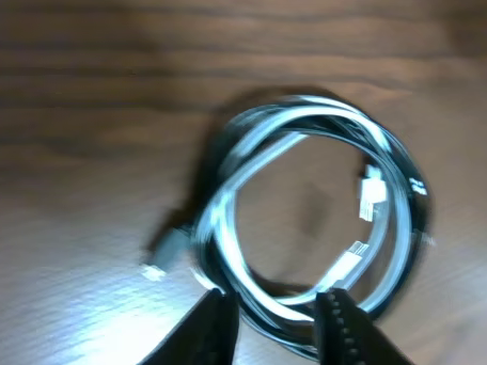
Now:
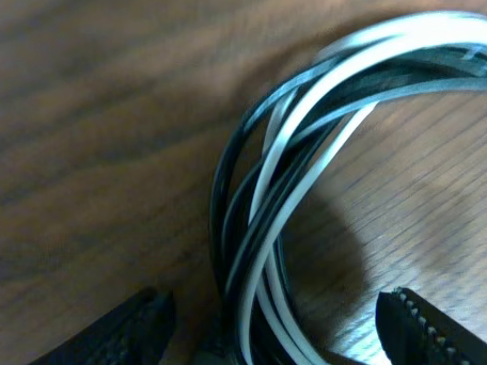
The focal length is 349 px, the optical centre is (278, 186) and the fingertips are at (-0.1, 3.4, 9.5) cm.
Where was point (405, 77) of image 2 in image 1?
[323, 125]
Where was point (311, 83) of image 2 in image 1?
[279, 112]
